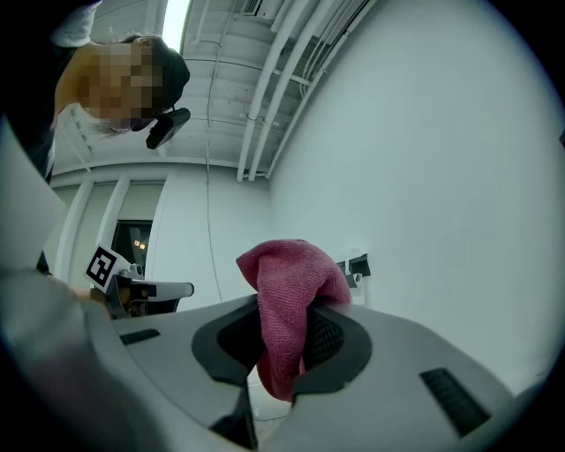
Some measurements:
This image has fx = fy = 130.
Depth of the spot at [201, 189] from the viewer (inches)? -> Depth: 64.6in.
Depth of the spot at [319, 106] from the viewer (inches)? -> Depth: 36.3in.
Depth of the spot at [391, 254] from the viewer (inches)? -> Depth: 18.6in.
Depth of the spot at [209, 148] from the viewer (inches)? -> Depth: 64.3in.
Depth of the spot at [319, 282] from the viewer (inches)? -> Depth: 3.3in.
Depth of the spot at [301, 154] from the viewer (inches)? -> Depth: 47.1in.
